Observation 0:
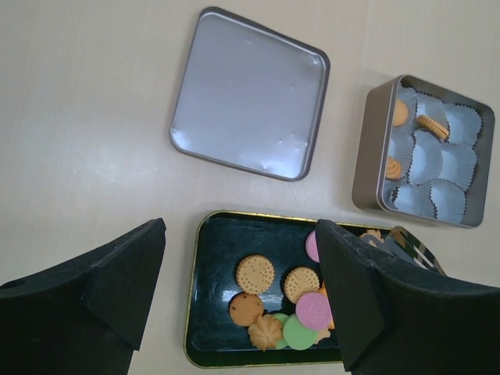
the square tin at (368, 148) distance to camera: 41.6 cm
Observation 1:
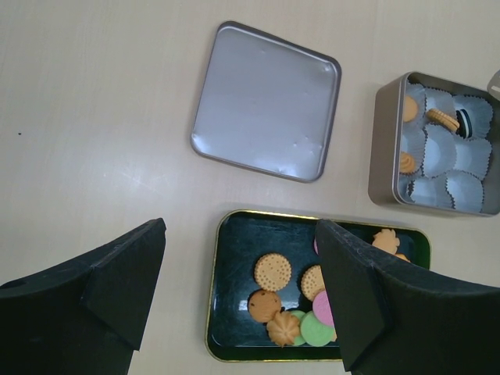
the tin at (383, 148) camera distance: 42.5 cm
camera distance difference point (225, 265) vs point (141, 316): 26.7 cm
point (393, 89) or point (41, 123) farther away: Point (393, 89)
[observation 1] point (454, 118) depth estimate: 45.9 cm
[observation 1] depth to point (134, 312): 11.0 cm
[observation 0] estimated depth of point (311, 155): 41.1 cm
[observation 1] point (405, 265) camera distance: 8.7 cm
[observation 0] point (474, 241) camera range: 49.8 cm
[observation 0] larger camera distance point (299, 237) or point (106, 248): Point (299, 237)
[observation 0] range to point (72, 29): 33.1 cm
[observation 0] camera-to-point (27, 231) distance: 31.4 cm
